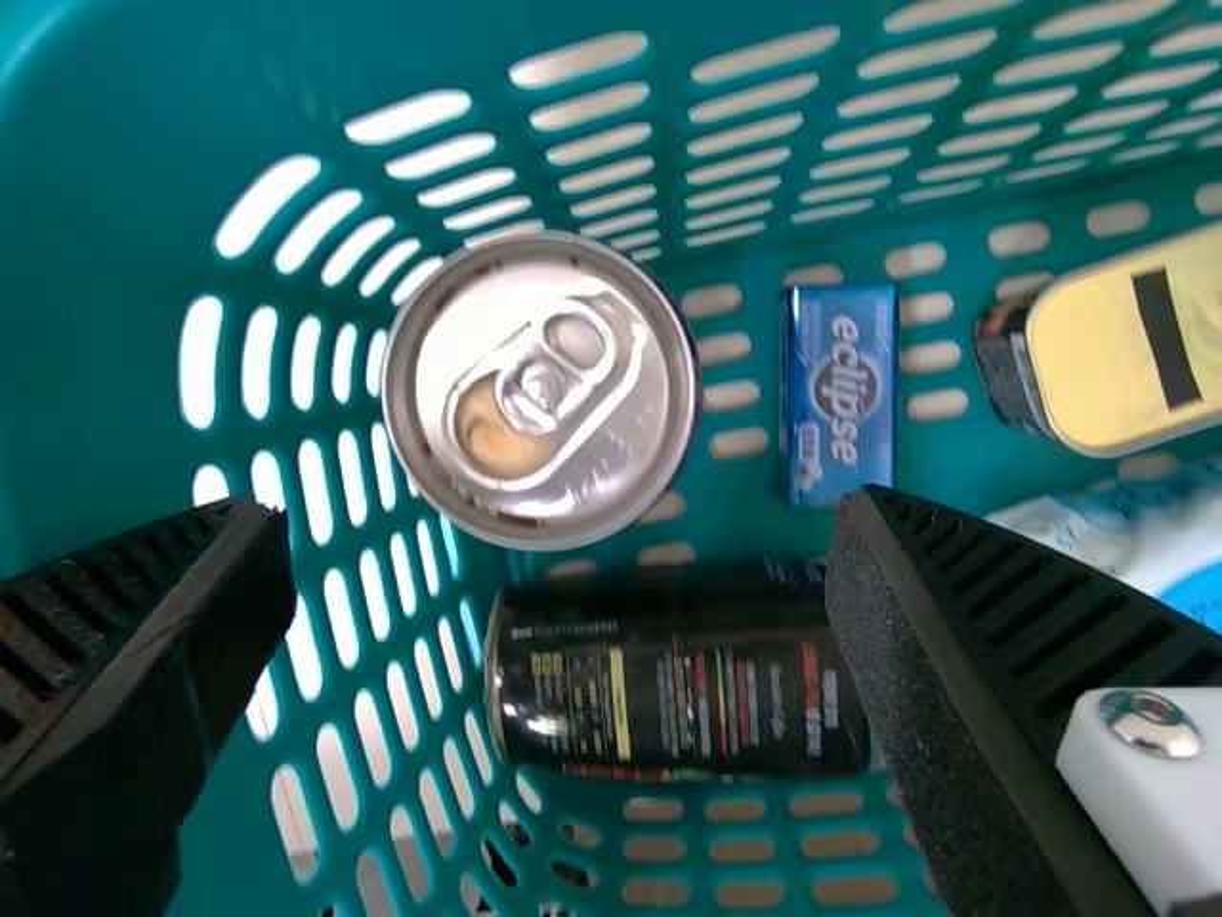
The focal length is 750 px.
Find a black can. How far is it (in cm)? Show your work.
Location: (707, 669)
Edge pixels: (676, 569), (678, 773)
Size in the image = sqrt((678 - 676)^2 + (773 - 569)^2) = 204 px
Real size: about 6.2 cm
Depth = focal length * real size / size in the image = 750 * 6.2 / 204 = 22.8 cm
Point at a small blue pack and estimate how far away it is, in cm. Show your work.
Location: (837, 329)
Edge pixels: (781, 395), (896, 395)
Size in the image = 896 - 781 = 115 px
Real size: about 3.8 cm
Depth = focal length * real size / size in the image = 750 * 3.8 / 115 = 24.8 cm
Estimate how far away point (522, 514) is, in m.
0.13
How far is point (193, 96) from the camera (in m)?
0.10
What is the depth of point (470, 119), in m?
0.13
